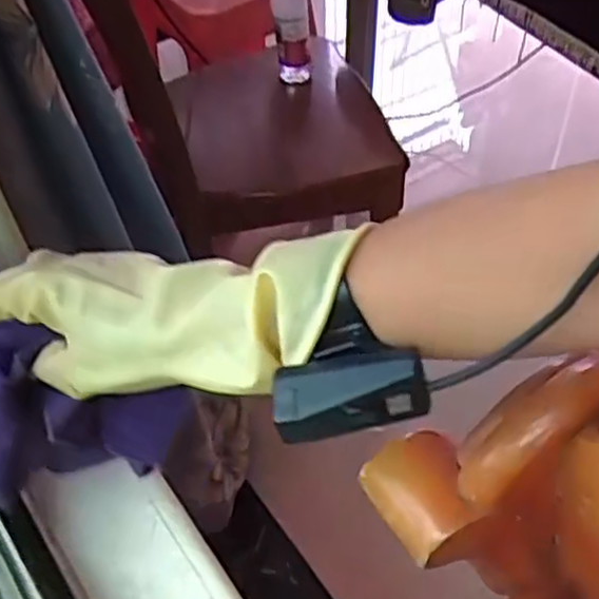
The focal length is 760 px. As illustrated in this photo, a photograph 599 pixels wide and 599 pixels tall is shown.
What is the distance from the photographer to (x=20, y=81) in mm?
729

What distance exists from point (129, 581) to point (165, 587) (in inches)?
0.92

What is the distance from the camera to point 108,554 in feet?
1.592

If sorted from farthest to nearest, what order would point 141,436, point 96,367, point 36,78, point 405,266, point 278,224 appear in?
point 278,224
point 36,78
point 141,436
point 96,367
point 405,266

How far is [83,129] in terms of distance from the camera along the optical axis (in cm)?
80.2

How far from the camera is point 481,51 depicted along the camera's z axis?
2.309 meters

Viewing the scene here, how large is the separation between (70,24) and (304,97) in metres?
0.854

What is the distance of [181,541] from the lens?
492mm

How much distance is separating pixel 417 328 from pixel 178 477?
901mm

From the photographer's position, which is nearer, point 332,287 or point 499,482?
point 332,287

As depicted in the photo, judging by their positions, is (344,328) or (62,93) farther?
(62,93)

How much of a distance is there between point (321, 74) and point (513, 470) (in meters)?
1.261

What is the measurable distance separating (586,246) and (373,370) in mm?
104

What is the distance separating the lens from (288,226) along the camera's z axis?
4.659ft

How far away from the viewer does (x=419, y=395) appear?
336 mm

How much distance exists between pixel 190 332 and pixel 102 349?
51 mm

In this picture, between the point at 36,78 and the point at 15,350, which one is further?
the point at 36,78

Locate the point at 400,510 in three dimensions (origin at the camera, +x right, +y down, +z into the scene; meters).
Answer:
(0.063, 0.133, 0.458)

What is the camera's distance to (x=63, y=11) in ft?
2.480

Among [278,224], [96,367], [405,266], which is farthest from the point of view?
[278,224]

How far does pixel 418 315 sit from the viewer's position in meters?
0.340

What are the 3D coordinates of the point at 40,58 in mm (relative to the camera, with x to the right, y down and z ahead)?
(-226, -208, 740)

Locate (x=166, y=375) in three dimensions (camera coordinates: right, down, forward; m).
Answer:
(-0.067, 0.040, 0.394)
